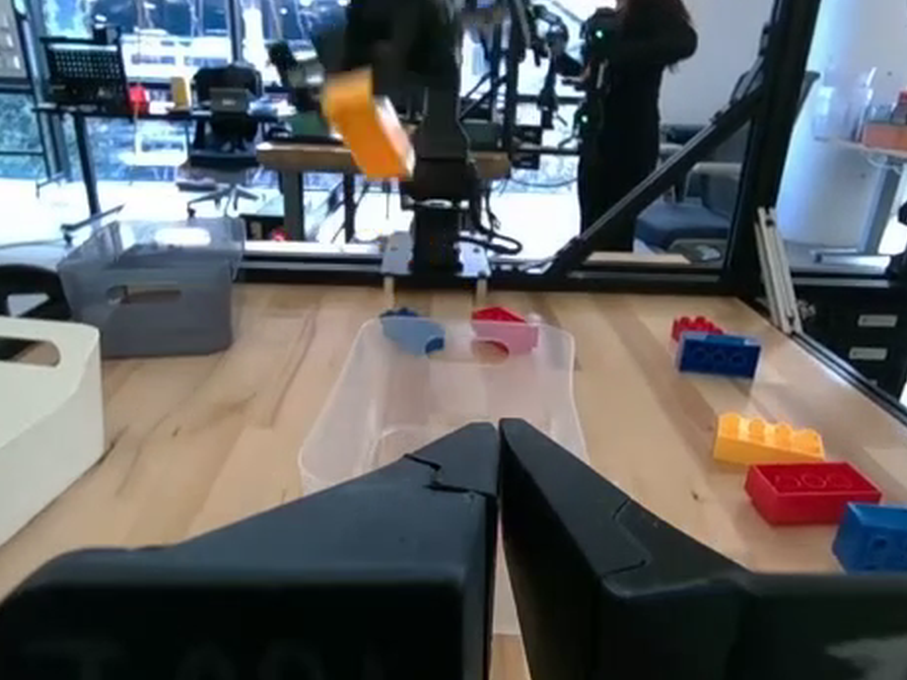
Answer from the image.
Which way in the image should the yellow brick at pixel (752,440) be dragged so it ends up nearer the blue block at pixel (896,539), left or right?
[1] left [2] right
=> [2] right
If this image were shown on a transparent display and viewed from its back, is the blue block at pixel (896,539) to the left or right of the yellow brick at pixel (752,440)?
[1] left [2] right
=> [1] left
